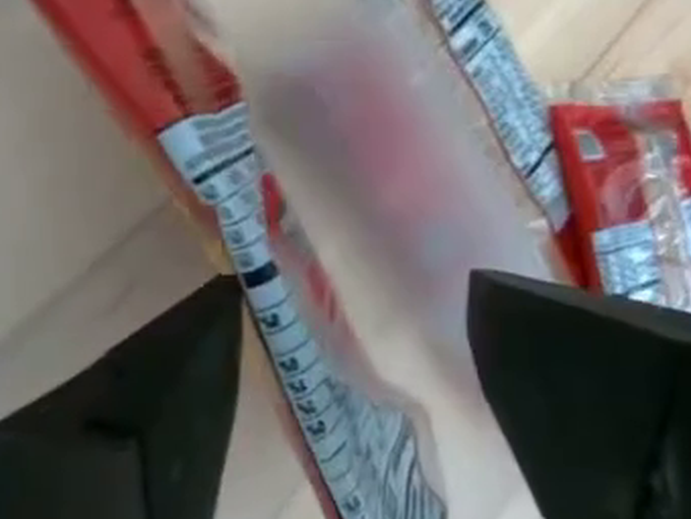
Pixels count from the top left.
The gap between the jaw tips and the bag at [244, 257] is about 0.024 m.
